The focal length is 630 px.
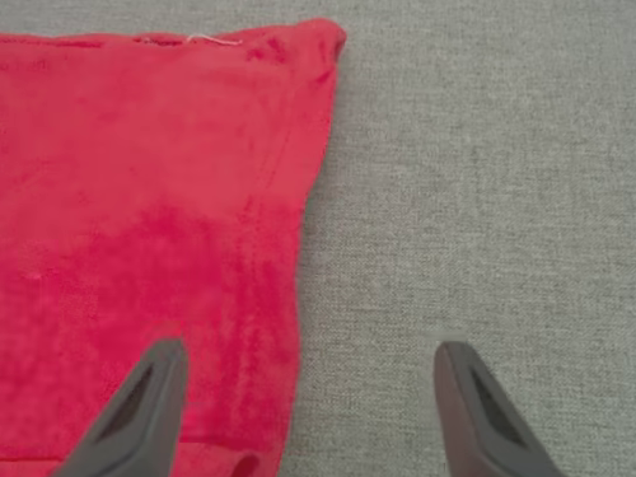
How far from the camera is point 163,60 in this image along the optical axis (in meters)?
0.233

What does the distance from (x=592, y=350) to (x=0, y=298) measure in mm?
174

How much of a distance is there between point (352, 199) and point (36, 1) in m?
0.173

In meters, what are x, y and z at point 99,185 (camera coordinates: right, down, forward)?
(-0.072, -0.018, 0.207)

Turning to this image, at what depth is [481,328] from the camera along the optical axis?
176mm

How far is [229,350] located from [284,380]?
0.018m

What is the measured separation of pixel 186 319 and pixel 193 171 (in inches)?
2.05

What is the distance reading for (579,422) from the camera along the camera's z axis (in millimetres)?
162

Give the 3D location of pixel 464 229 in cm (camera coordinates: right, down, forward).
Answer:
(4.5, -0.3, 19.5)

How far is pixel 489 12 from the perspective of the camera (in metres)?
0.253

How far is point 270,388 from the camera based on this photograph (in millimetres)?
162

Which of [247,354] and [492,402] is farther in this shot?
[247,354]

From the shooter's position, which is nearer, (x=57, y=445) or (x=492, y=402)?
(x=492, y=402)

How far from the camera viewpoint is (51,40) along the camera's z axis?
246mm

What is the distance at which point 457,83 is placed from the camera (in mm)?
230

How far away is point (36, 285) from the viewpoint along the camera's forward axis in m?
0.190

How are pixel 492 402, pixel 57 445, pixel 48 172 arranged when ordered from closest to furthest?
pixel 492 402, pixel 57 445, pixel 48 172

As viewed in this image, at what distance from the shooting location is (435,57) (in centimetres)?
23.8

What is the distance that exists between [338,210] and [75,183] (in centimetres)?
8.8

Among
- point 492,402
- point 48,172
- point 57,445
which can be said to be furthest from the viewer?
point 48,172

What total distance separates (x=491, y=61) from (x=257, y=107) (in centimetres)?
8.8

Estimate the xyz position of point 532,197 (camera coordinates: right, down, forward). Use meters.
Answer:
(0.067, -0.013, 0.201)
